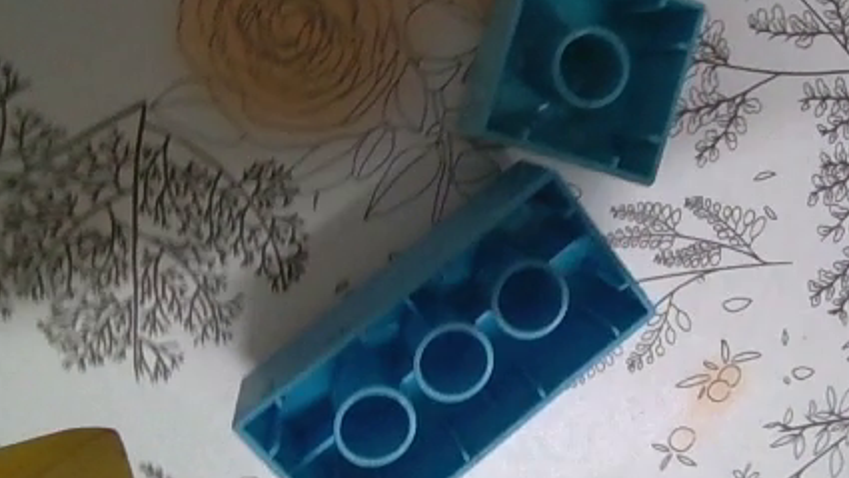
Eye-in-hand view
Operator: Which vertical edge of the frame is the closest one to the square brick at (586, 83), right or left?
1) right 2) left
Robot: 1
Operator: Scanning the image from left to right, is the square brick at (586, 83) passed before the longer brick at (446, 363)?
1) no 2) yes
Robot: 1
